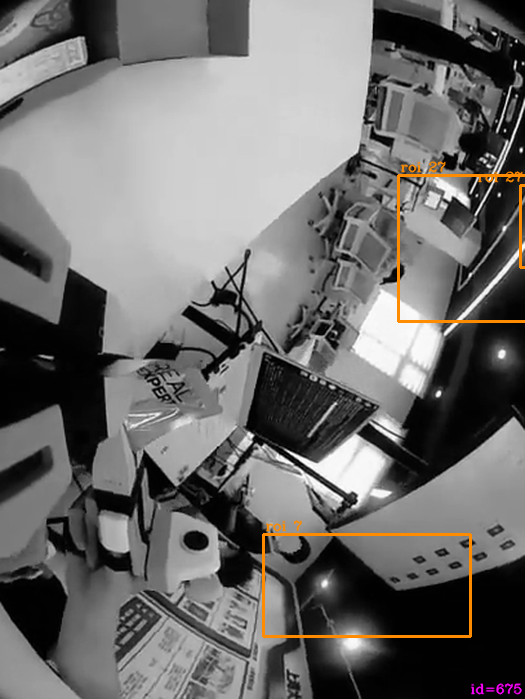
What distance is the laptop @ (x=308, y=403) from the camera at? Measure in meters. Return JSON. {"result_m": 0.50}
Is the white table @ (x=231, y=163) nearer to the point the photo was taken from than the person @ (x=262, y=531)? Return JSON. {"result": true}
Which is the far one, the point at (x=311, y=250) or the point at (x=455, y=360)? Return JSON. {"result": "point at (x=455, y=360)"}
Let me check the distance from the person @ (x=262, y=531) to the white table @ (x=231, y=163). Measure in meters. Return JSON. {"result_m": 2.24}
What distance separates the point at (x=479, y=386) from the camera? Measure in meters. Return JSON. {"result_m": 2.80}
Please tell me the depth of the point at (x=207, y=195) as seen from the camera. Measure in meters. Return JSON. {"result_m": 0.32}
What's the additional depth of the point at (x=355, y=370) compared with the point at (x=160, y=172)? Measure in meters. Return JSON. {"result_m": 4.29}
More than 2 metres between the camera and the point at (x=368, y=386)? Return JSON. {"result": true}
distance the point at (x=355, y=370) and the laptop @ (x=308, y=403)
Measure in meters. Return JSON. {"result_m": 4.32}
